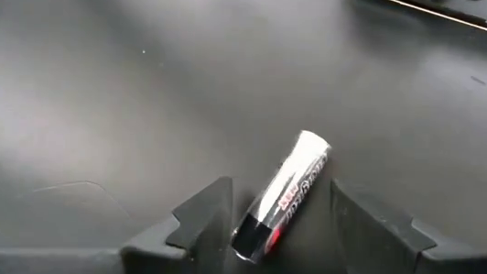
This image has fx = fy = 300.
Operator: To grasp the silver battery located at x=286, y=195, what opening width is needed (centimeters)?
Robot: 1.3 cm.
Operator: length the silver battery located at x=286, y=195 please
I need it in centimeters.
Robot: 5.1 cm.
